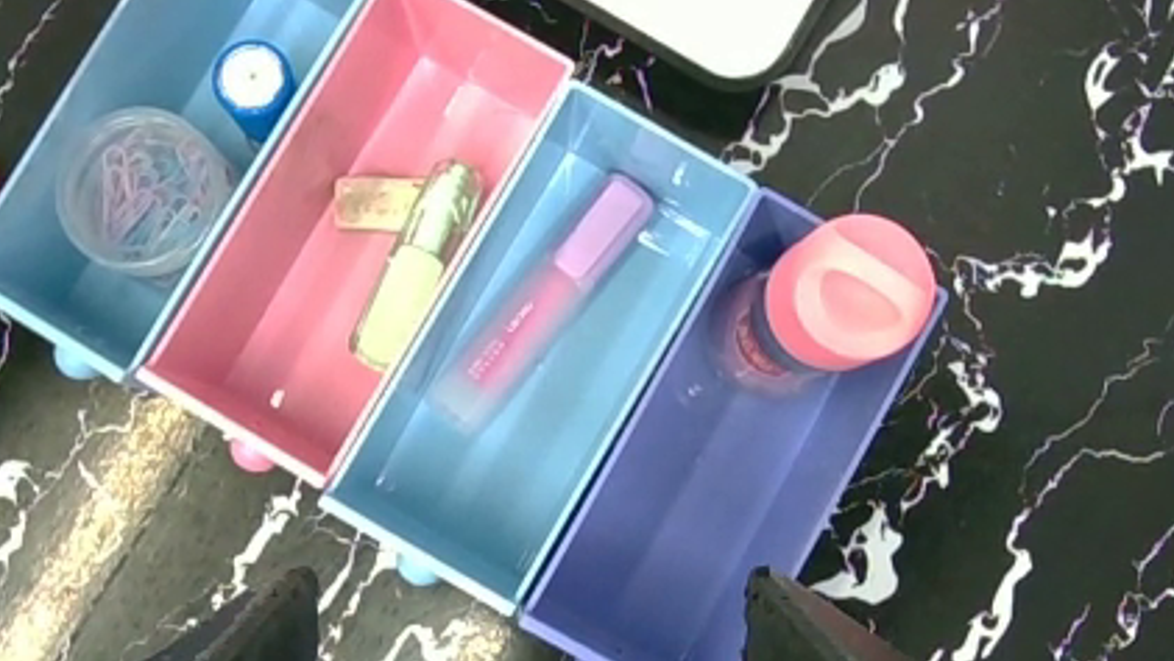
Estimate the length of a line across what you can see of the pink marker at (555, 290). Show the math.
Real size: about 11.3 cm
Opposite edges: (451, 414), (640, 190)
Size in pixels = sqrt((640 - 451)^2 + (414 - 190)^2) = 293 px
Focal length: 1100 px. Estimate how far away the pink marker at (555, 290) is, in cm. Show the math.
Depth = focal length * real size / size in pixels = 1100 * 11.3 / 293 = 42.4 cm
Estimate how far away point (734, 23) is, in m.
0.41
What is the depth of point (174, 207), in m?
0.39
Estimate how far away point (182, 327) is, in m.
0.37
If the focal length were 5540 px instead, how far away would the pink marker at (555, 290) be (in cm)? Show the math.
Depth = focal length * real size / size in pixels = 5540 * 11.3 / 293 = 213.7 cm
